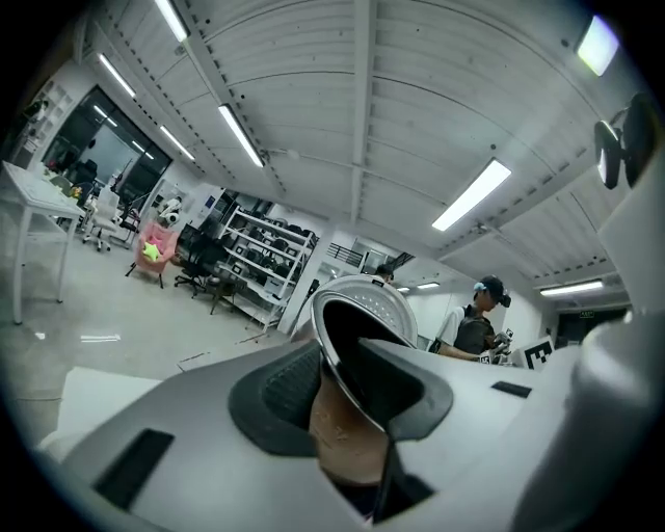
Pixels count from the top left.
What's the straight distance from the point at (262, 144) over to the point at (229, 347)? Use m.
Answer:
roughly 3.15 meters
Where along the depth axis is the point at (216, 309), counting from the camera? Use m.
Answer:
Looks like 2.25 meters.
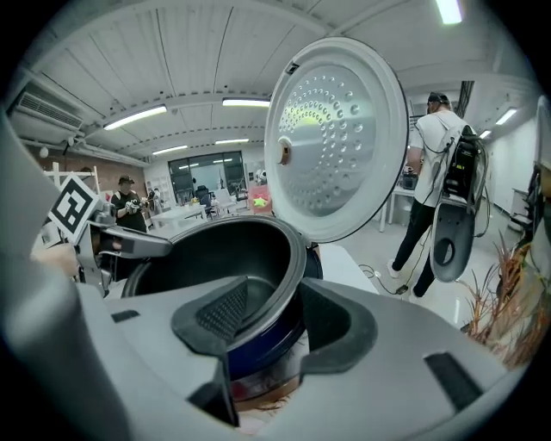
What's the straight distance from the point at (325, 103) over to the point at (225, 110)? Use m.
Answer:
roughly 3.70 meters
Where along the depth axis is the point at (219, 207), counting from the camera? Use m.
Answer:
Looks like 3.52 meters.
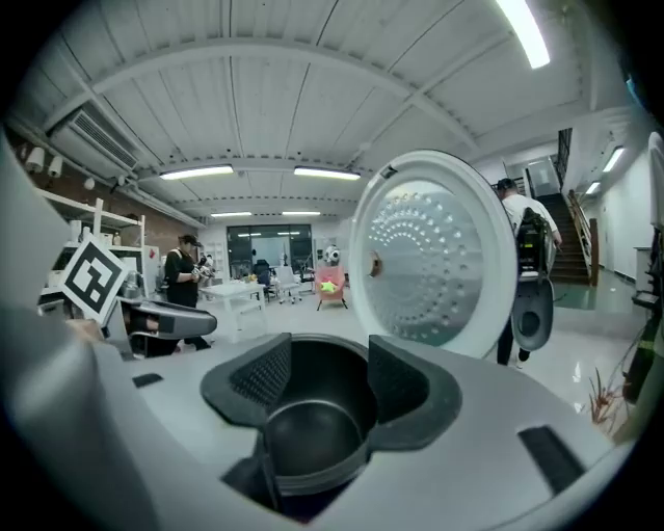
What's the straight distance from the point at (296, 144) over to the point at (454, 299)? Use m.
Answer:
roughly 2.79 meters
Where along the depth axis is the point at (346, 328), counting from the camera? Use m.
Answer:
Looks like 2.27 meters.
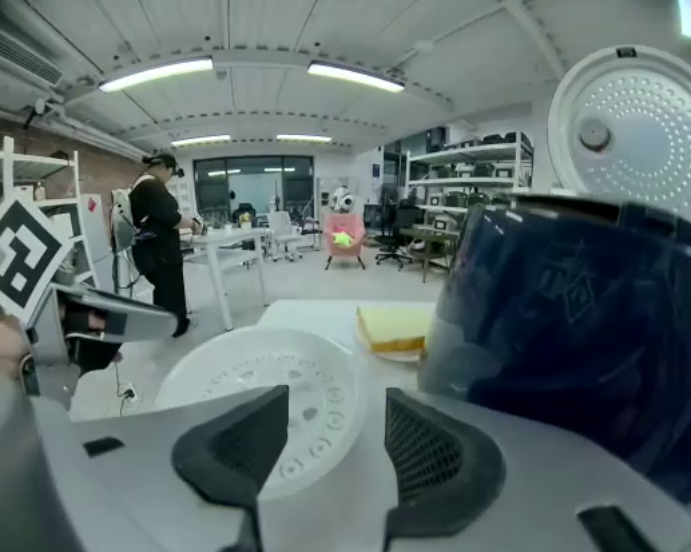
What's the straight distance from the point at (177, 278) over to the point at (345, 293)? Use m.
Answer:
roughly 1.67 meters
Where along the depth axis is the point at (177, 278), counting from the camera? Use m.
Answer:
Looks like 1.27 meters.
